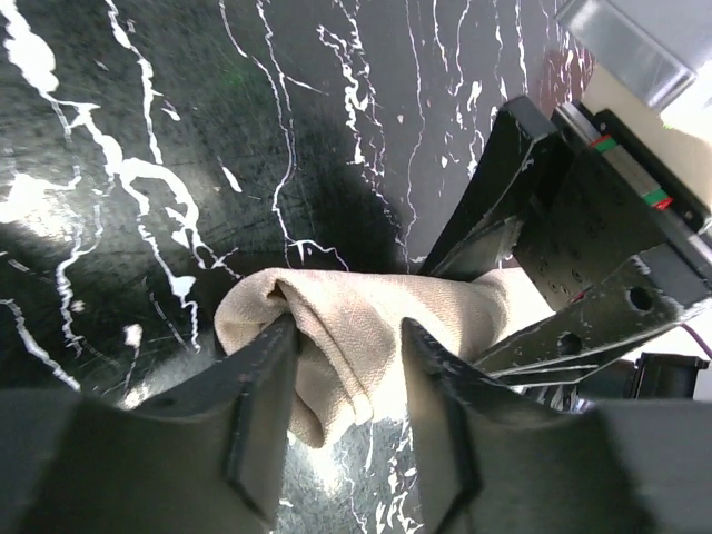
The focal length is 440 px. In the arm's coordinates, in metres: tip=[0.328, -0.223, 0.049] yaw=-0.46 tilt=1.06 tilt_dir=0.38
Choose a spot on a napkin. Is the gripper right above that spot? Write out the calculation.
Napkin: at (356, 317)
Going straight down, the gripper lands at: (352, 327)
Gap right in the image ≈ 0.000 m
Gap up in the image ≈ 0.003 m
Image right, in the arm's axes = (cos(yaw), sin(yaw)) = (cos(-0.46), sin(-0.46)) = (0.896, -0.444)
Image up, in the arm's axes = (-sin(yaw), cos(yaw)) = (0.444, 0.896)
Move = gap right × image right + gap up × image up = 0.000 × (0.896, -0.444) + 0.003 × (0.444, 0.896) = (0.001, 0.003) m
Target = tip + move = (0.328, -0.223) + (0.001, 0.003) = (0.329, -0.220) m
Length of the move = √(0.001² + 0.003²) = 0.003 m
Lined up (within 0.02 m)? 0.003 < 0.02, so yes
